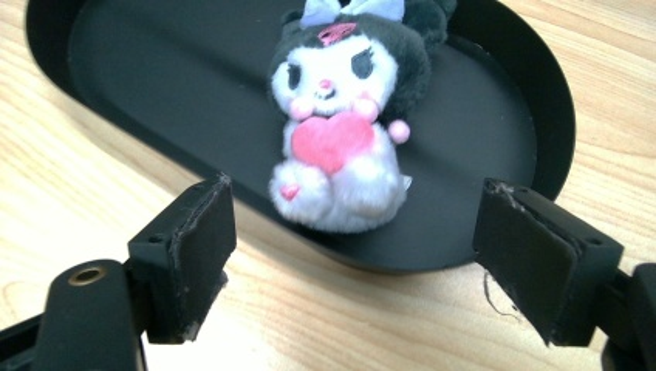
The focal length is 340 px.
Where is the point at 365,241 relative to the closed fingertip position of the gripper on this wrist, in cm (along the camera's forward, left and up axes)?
(5.1, -1.0, -2.1)

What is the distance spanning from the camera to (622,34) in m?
0.20

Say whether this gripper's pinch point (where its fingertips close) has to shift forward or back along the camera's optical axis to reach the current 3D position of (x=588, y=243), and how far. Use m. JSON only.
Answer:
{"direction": "back", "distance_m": 0.049}

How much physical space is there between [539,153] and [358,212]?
11.1cm

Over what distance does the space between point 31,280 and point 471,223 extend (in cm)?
21.9

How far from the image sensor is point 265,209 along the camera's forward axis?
0.15m

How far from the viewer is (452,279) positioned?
0.16 meters

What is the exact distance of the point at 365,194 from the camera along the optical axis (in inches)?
4.67

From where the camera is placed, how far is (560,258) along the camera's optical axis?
0.07m

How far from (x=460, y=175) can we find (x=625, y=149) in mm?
90

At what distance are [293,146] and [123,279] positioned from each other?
81 millimetres

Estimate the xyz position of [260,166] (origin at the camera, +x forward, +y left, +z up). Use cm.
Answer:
(18.0, 3.6, 1.0)

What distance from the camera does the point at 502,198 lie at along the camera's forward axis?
0.290 feet

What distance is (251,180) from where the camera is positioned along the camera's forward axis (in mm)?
177

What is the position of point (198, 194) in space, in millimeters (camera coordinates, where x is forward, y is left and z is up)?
(86, 33, -2)

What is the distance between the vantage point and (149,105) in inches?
7.66

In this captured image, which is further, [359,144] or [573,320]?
[359,144]

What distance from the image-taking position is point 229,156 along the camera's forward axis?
182 millimetres

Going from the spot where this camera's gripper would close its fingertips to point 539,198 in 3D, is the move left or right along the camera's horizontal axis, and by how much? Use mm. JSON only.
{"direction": "right", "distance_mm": 44}

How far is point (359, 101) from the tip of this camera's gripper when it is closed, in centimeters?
4.6

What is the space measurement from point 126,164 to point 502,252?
0.19m

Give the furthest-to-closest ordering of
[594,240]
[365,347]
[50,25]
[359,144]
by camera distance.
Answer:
[50,25], [365,347], [359,144], [594,240]

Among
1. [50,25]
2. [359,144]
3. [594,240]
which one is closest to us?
[594,240]

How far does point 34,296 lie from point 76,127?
0.304 ft

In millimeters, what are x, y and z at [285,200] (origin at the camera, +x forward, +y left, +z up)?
(127, 16, -6)

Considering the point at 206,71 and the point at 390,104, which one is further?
the point at 206,71

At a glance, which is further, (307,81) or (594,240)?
(307,81)
